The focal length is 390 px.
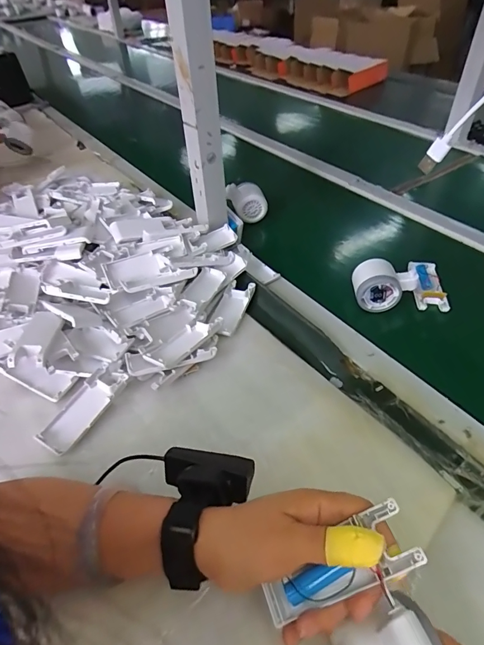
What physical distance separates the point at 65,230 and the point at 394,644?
599 millimetres

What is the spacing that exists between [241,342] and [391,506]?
28.7cm

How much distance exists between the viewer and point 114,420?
0.430m

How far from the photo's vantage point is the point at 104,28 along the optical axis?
2277 millimetres

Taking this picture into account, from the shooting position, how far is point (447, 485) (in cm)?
36.2

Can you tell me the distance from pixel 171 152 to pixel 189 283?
1.013m

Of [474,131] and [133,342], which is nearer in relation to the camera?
[133,342]

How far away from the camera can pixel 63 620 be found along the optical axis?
286 millimetres

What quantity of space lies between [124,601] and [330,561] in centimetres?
17.1

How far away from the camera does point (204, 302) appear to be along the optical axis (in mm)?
507

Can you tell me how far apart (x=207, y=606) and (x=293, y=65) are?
1618mm

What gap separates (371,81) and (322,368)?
1231mm

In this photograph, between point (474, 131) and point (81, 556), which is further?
point (474, 131)

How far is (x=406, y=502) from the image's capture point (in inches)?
13.78

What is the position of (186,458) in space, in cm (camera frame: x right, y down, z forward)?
(-4.5, 11.0, 31.4)

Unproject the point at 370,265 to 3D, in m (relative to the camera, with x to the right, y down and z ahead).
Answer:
(0.176, -0.079, 0.532)

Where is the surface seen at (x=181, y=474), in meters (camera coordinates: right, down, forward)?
(-0.046, 0.117, 0.298)

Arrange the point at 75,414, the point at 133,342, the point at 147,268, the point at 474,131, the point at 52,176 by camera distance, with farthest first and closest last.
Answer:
the point at 474,131
the point at 52,176
the point at 147,268
the point at 133,342
the point at 75,414

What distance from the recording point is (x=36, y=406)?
1.414ft

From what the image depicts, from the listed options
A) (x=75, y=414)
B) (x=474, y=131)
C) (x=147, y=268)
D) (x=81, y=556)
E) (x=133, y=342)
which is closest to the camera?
(x=81, y=556)

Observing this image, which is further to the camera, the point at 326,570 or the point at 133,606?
the point at 133,606

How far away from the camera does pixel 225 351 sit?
1.625 feet

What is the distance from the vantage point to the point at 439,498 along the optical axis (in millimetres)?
353
